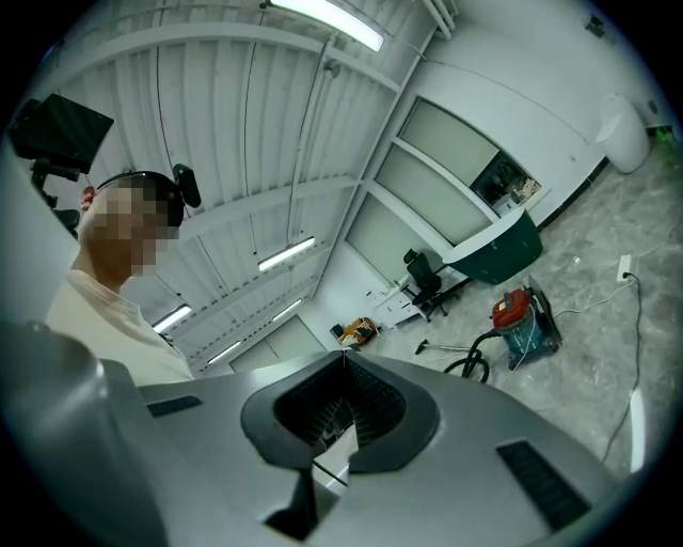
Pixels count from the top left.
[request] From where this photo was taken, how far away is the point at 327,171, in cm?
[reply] ~233.5 cm
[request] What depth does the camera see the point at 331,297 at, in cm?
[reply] ~598.5 cm
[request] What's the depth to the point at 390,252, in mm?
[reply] ~3528 mm
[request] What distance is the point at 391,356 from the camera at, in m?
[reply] ~2.600 m
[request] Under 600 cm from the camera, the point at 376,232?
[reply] yes
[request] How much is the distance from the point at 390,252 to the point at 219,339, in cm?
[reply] ~516.3 cm
